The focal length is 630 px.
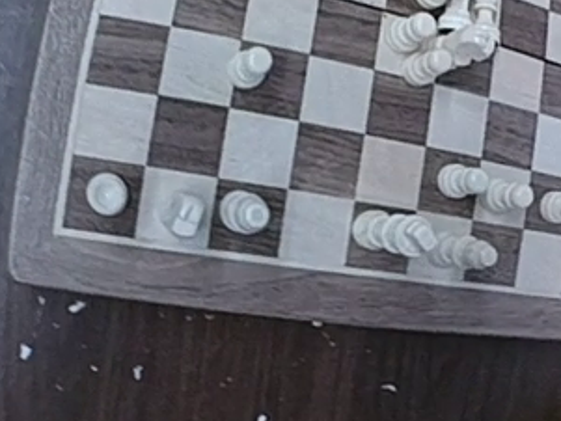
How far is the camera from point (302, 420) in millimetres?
302

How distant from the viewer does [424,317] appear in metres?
0.289

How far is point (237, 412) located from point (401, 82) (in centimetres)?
17.3

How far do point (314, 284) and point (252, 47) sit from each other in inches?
4.15

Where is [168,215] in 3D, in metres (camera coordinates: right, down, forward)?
(-0.046, 0.002, 0.257)

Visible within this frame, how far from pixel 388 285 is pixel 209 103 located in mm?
113

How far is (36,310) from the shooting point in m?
0.270

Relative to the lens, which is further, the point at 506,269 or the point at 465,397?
the point at 465,397

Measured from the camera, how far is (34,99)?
244 mm

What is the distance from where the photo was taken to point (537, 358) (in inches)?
13.15

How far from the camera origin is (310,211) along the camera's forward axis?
273 millimetres

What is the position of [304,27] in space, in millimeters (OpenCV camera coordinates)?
(10, -80, 269)

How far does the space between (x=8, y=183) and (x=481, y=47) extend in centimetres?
21.3

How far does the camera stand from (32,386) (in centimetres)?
27.1

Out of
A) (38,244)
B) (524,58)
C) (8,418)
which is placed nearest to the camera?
(38,244)

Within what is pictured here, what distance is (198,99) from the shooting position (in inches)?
10.23

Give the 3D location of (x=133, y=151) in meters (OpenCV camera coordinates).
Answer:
(-0.060, -0.024, 0.255)

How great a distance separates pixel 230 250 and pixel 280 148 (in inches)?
1.90

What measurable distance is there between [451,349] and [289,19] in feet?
0.611

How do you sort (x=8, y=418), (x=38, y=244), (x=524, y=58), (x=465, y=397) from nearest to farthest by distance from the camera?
(x=38, y=244) → (x=8, y=418) → (x=524, y=58) → (x=465, y=397)

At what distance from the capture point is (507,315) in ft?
0.983

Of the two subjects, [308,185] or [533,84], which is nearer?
[308,185]

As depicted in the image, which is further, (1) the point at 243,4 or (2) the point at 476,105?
(2) the point at 476,105
